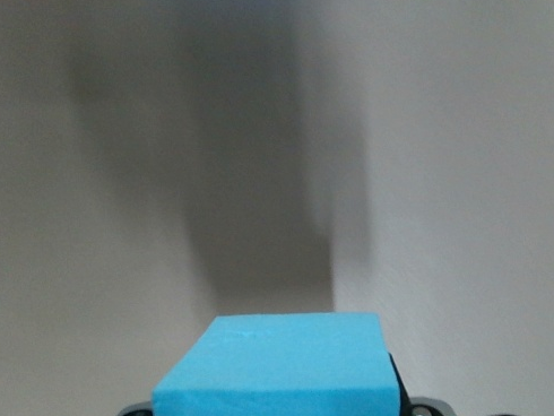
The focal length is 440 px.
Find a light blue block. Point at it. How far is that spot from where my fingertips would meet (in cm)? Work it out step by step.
Where the fingertips would meet: at (293, 370), depth ≈ 16.4 cm
Light blue block: at (276, 396), depth ≈ 10.0 cm
Forward = object depth - fingertip depth = 10.0 - 16.4 = -6.4 cm
Right of the fingertips ≈ 0.0 cm
Down from the fingertips ≈ -1.7 cm
Total distance = √(forward² + right² + down²) = √((-6.4)² + 0.0² + (-1.7)²) = 6.6 cm
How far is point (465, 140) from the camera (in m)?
0.23
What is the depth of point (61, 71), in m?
0.22
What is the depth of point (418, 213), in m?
0.23
